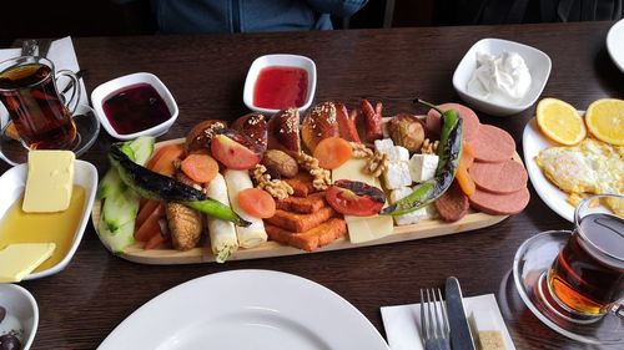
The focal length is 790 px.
farther from lens, the white bowl with whipped cream seen at (502, 76) or the roasted green pepper seen at (169, 188) = The white bowl with whipped cream
camera depth of the breakfast platter seen at (350, 170) = 85.5 cm
camera-to-point at (536, 89) distance = 99.7 cm
Euclidean the point at (536, 89)–the point at (54, 192) = 59.2 cm
estimated depth of the point at (353, 232) = 80.4 cm
range to the point at (54, 192) = 82.8 cm
